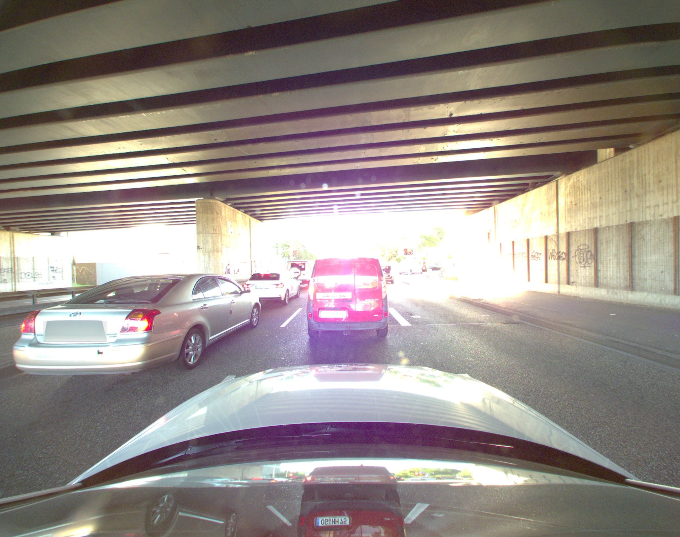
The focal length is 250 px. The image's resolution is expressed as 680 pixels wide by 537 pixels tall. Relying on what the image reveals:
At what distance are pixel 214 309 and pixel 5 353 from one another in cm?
340

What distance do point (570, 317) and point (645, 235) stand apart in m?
3.72

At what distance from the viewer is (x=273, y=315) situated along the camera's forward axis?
8220mm

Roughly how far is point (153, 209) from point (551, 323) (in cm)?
2029

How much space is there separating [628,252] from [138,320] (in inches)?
473

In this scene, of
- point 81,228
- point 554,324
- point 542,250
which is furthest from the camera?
point 81,228

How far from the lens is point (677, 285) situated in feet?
21.4

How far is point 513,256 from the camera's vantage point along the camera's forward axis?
13052 millimetres

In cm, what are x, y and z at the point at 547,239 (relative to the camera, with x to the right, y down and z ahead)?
(859, -114, 1075)

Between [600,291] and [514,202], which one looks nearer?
[600,291]

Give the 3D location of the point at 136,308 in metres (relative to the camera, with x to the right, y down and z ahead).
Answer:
(-2.60, 0.51, 3.17)

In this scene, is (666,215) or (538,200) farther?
(538,200)

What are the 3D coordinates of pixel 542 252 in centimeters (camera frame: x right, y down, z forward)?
(858, -62, 1103)

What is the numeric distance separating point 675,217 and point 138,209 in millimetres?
23657

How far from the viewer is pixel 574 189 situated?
31.1ft

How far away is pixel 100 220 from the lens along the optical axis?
19.0 metres

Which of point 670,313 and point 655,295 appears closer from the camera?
point 670,313

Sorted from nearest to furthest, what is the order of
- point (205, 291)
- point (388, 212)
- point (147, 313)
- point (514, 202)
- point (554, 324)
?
1. point (147, 313)
2. point (205, 291)
3. point (554, 324)
4. point (514, 202)
5. point (388, 212)

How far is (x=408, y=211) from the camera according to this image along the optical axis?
18.5 m

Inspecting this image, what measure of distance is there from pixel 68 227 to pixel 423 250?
215ft

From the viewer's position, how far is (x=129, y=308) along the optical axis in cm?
314

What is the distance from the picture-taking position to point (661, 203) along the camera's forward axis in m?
6.84

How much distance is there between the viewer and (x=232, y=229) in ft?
46.5
